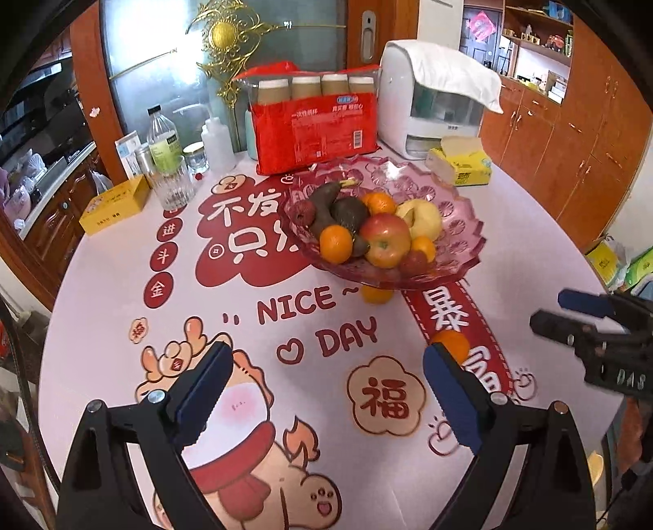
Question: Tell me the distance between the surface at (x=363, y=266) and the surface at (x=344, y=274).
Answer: Looks like 7.5 cm.

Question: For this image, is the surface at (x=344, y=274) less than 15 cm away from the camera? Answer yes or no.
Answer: no

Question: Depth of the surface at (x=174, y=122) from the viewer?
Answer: It's about 42.1 cm away.

